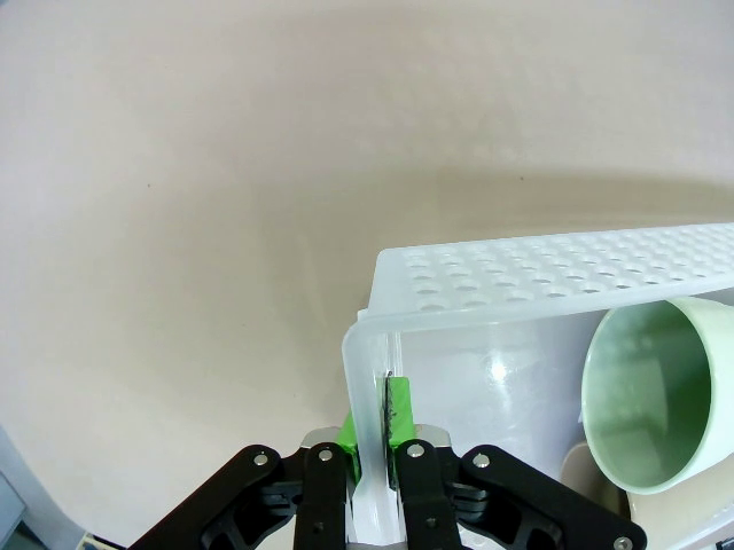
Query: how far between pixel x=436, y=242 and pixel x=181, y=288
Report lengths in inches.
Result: about 5.5 inches
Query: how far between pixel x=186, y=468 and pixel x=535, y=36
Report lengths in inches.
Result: about 14.3 inches
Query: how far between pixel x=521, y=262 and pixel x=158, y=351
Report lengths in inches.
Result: about 8.5 inches
